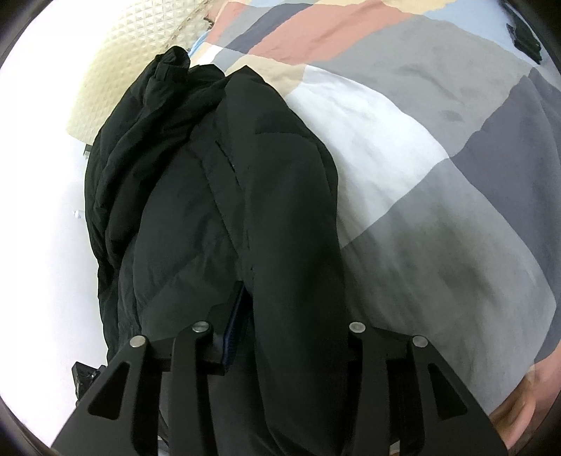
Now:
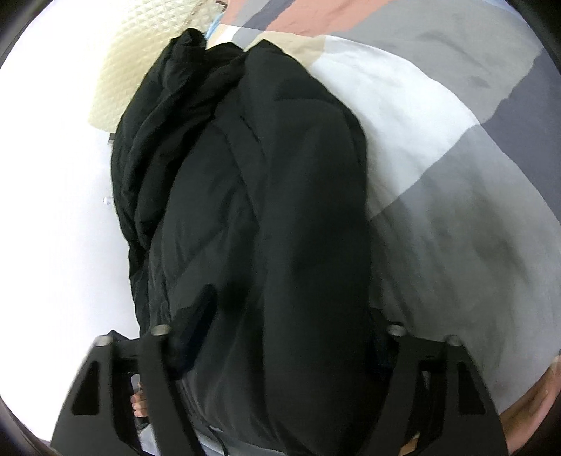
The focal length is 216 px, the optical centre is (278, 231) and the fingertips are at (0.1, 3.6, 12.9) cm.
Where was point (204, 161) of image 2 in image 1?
[178, 183]
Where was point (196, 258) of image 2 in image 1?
[169, 282]
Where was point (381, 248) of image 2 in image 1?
[350, 279]
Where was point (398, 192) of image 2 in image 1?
[366, 225]
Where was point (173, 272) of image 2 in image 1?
[144, 295]
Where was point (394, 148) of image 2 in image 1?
[364, 182]
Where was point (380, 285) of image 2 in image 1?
[350, 312]
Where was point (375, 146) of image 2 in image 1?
[346, 179]
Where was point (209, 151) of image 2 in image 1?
[184, 174]
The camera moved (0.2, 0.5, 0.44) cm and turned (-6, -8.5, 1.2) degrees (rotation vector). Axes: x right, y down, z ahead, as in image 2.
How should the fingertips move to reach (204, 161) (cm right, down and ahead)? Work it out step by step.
Match in image 1: (178, 183)
Lens distortion: small
Corrected for the turn = (178, 183) rotated by (6, 8.5, -1.2) degrees = (211, 164)
Shift in x = 211 - 204 = 7 px, too small to triangulate
Depth by eye ≈ 21.4 cm
Right of the camera ≈ -7.9 cm
Down from the camera ≈ -7.5 cm
Offset = (right, down, depth) - fingertips = (-7.9, -7.5, 21.4) - (0.1, 3.6, 12.9) = (-8.0, -11.1, 8.5) cm
If I closed now, would that point be between the fingertips? no
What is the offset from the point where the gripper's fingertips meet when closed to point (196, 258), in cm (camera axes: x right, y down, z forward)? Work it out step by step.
Match in image 1: (169, 282)
Lens distortion: too large to triangulate
Depth by eye ≈ 17.9 cm
Right of the camera ≈ -7.2 cm
Down from the camera ≈ 2.4 cm
Offset = (right, down, depth) - fingertips = (-7.2, 2.4, 17.9) - (0.1, 3.6, 12.9) = (-7.3, -1.2, 5.0) cm
If I closed now, would that point be between the fingertips? no
